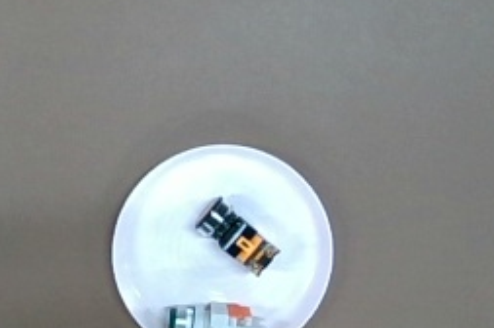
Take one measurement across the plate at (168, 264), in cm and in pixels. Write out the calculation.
Real size ≈ 18.6 cm
Edge pixels: (112, 252), (332, 252)
Size in pixels = 332 - 112 = 220 px
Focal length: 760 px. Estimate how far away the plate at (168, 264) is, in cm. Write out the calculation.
Distance from the camera = focal length * real size / size in pixels = 760 * 18.6 / 220 = 64.3 cm
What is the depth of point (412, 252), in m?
0.65
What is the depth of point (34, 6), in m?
0.62
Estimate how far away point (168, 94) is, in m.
0.63
